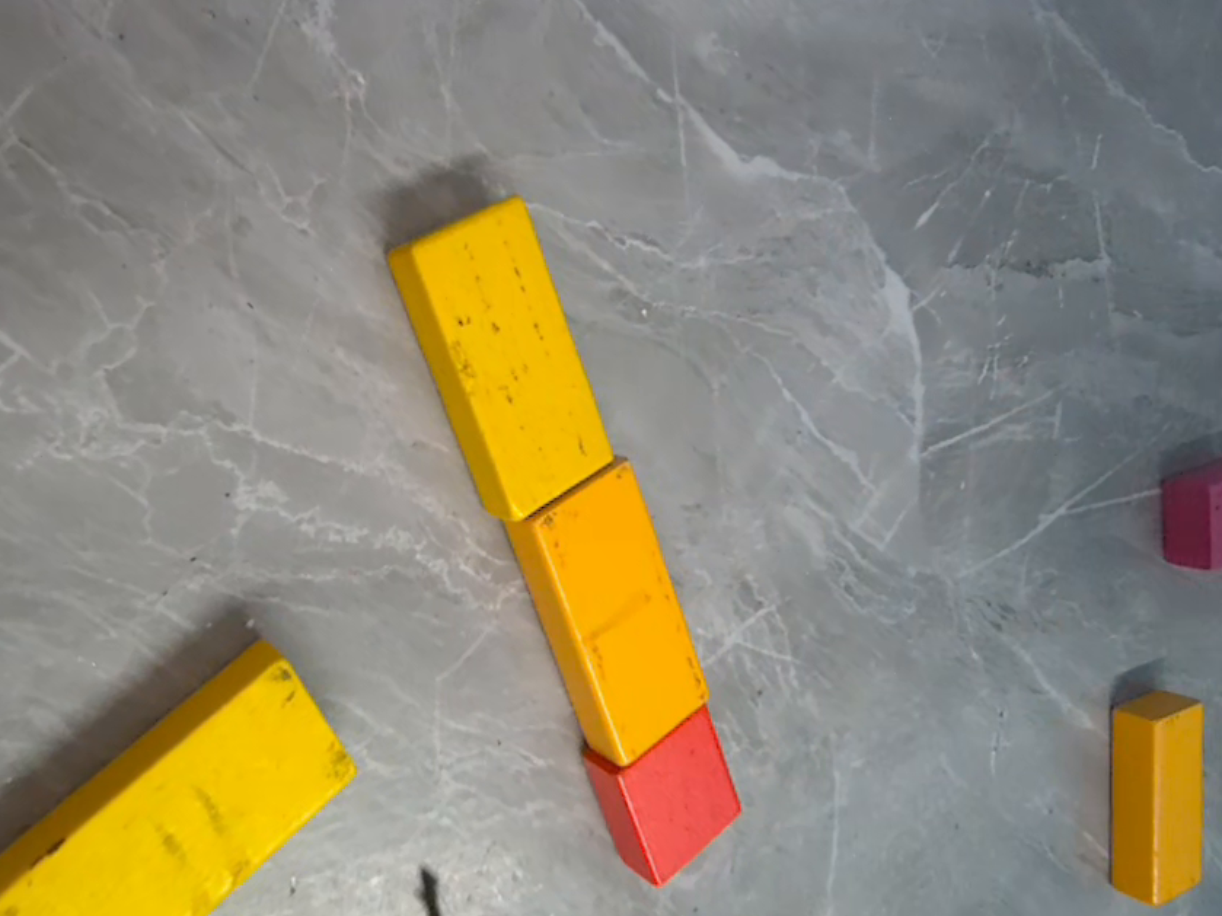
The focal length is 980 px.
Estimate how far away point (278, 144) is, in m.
0.197
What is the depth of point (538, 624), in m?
0.230
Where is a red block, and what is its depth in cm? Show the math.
Position in the image: (667, 788)
Edge pixels: (607, 825), (731, 778)
Size in pixels = √((731 - 607)² + (825 - 778)²) = 133 px
True size ≈ 3.3 cm
Distance = focal length × true size / size in pixels = 980 × 3.3 / 133 = 24.3 cm
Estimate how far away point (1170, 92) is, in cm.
34.1
